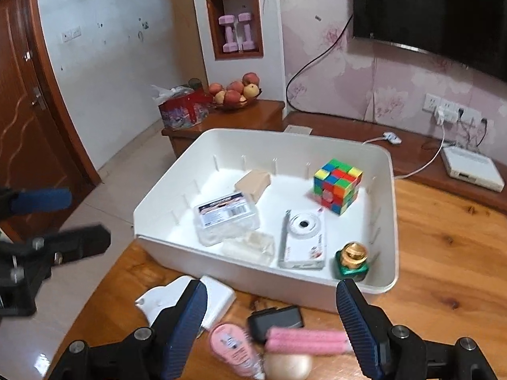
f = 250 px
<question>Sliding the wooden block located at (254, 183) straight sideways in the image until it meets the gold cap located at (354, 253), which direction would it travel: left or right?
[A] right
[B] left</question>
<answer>[A]</answer>
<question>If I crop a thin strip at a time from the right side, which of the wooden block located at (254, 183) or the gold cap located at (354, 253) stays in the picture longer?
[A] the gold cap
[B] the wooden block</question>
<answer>[B]</answer>
